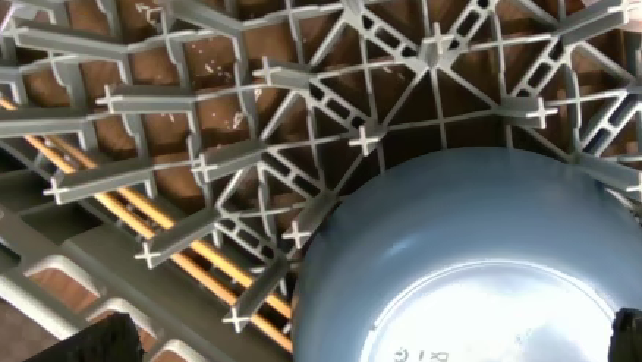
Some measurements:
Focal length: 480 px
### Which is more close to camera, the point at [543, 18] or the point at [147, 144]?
The point at [543, 18]

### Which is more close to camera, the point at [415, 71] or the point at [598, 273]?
The point at [598, 273]

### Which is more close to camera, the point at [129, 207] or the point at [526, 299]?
The point at [526, 299]

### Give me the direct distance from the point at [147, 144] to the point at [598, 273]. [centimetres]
27.0 centimetres

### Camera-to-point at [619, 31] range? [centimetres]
25.3 centimetres

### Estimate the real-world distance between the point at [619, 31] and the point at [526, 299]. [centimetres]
17.1 centimetres

